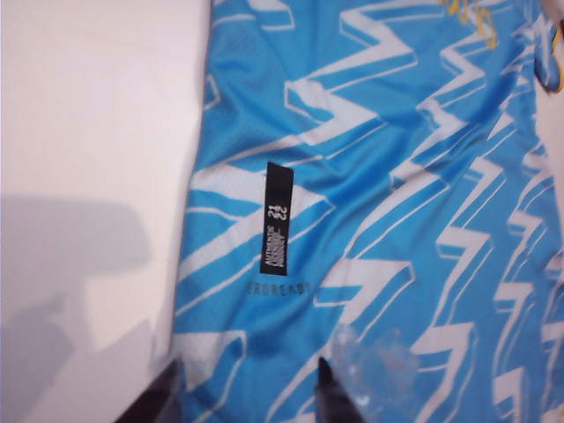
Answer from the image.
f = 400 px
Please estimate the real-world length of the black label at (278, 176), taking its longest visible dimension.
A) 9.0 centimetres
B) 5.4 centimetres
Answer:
B
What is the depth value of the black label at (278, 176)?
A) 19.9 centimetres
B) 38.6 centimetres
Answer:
A
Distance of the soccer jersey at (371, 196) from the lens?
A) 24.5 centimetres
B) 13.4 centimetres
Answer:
A
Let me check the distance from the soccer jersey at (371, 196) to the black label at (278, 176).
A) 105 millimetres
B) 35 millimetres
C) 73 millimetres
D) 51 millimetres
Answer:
C
